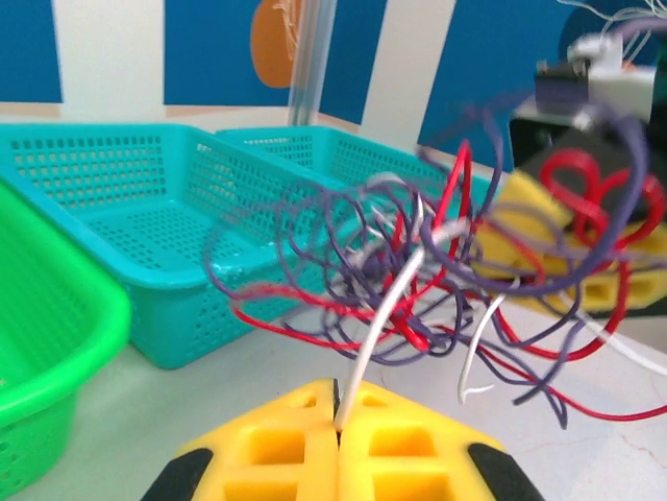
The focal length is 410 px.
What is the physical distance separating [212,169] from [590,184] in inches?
18.82

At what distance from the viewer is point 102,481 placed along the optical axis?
0.745 feet

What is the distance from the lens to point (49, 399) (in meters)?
0.165

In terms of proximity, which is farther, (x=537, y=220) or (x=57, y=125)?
(x=57, y=125)

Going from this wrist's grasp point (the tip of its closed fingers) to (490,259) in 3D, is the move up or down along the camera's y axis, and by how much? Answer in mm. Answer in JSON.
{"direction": "up", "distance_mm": 31}

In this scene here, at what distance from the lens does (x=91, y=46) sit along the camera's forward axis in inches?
18.09

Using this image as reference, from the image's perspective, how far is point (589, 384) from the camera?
388 mm

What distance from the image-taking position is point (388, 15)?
635 millimetres

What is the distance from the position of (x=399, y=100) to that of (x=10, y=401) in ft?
2.064

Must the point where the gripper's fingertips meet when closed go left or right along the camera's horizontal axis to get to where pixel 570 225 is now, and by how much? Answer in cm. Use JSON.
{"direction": "right", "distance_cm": 7.4}

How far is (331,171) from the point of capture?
0.739 m

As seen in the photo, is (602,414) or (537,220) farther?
(602,414)

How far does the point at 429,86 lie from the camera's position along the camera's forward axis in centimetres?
62.5

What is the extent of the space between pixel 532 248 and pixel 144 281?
0.190 meters

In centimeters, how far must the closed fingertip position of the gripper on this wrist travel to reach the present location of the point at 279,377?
24.3

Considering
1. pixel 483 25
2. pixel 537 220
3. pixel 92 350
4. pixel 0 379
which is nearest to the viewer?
pixel 537 220

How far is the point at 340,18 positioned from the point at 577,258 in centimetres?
68.4

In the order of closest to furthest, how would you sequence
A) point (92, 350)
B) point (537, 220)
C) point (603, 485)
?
point (537, 220) < point (92, 350) < point (603, 485)

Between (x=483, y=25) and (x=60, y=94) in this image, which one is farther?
(x=483, y=25)

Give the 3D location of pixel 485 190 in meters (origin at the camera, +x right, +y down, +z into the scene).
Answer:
(0.218, -0.086, 0.590)

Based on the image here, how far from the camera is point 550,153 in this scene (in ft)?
0.496

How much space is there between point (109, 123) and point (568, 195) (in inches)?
20.53

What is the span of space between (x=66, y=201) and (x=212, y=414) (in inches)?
13.06

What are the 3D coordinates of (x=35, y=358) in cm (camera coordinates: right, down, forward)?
(-19.7, 7.2, 26.7)

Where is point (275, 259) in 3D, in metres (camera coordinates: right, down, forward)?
(-0.040, 0.006, 0.278)

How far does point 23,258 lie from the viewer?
27.7 centimetres

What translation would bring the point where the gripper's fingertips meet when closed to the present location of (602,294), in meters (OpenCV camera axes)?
(0.093, -0.019, 0.050)
